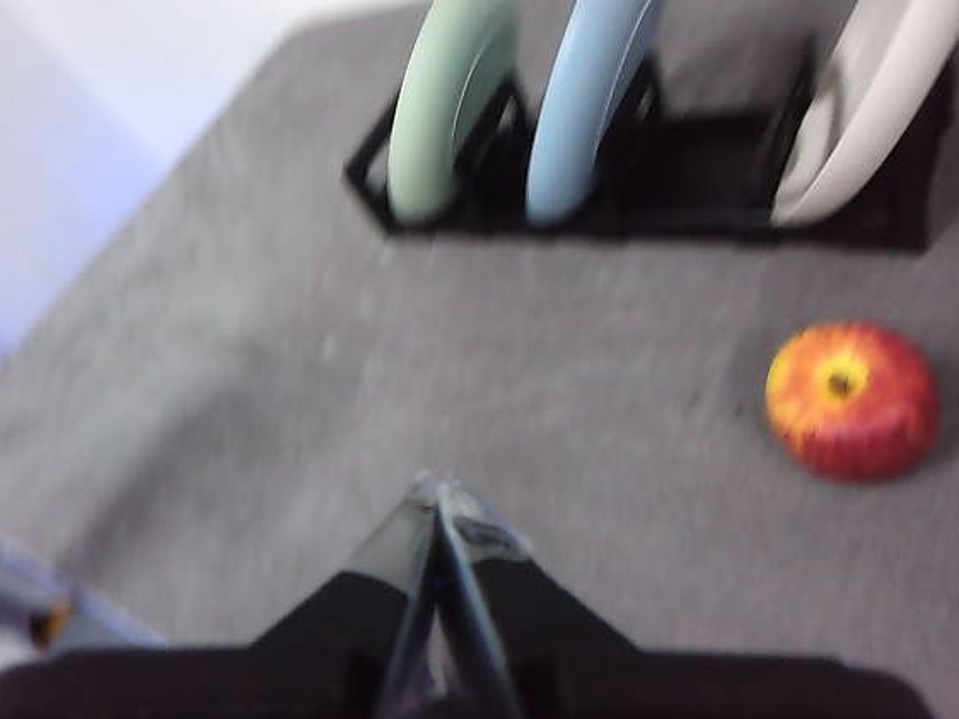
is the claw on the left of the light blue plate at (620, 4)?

Yep

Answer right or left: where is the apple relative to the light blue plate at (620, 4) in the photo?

Right

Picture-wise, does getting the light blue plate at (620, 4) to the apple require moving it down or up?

Down

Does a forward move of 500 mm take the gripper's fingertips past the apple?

Yep

